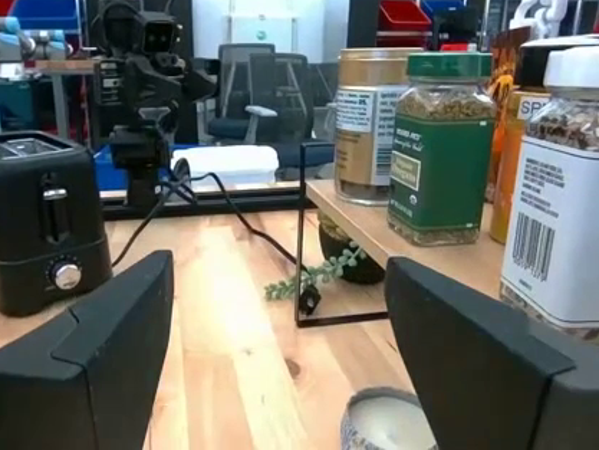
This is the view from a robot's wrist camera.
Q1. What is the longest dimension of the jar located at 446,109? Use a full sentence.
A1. The physical length of the jar located at 446,109 comes to roughly 0.105m.

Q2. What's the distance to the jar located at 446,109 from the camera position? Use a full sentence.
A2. From the lens, the jar located at 446,109 is about 0.246m away.

